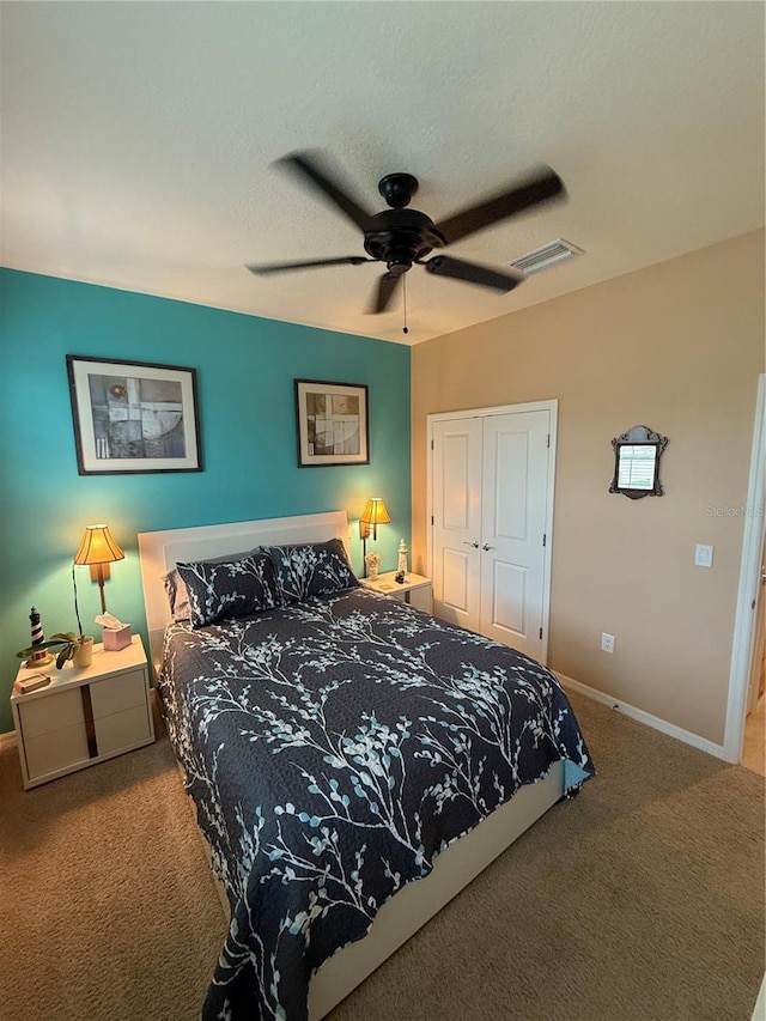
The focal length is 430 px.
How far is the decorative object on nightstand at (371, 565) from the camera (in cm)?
384.6
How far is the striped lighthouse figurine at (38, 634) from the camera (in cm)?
237.5
